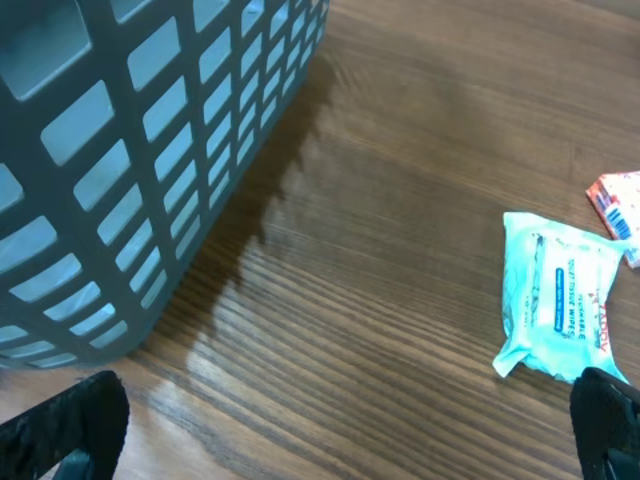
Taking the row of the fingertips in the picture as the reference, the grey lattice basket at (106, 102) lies above it.
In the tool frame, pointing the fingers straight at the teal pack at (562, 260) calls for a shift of 14 centimeters to the right and 6 centimeters down.
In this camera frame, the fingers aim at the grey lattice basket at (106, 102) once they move up.
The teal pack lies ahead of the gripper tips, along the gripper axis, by 17 centimeters.
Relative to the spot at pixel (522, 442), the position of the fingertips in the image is higher.
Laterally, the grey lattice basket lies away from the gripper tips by 7 centimeters to the left.
